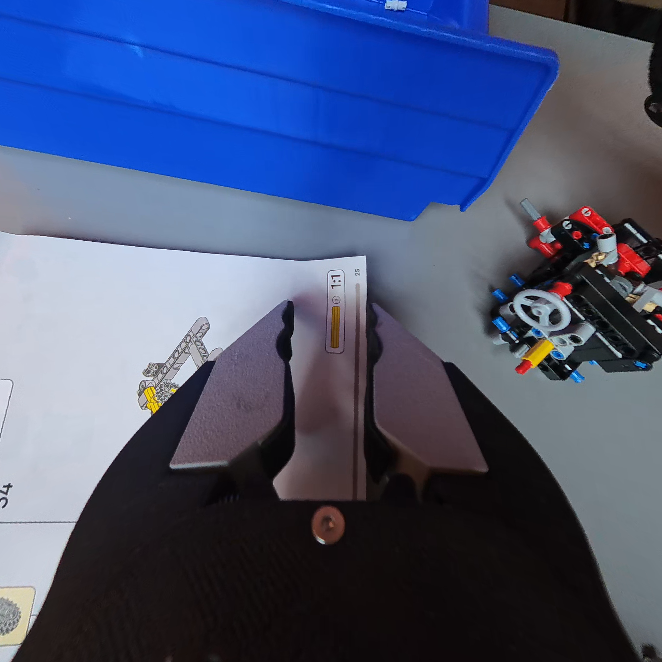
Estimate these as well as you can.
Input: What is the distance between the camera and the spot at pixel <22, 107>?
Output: Approx. 12.9 centimeters
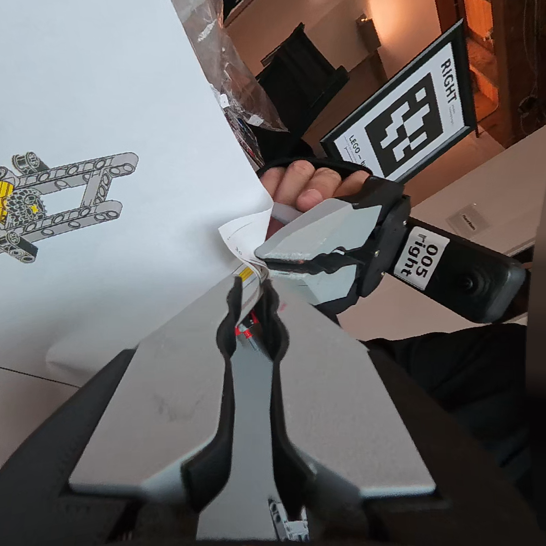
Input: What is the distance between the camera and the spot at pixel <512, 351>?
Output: Approx. 45.7 centimeters
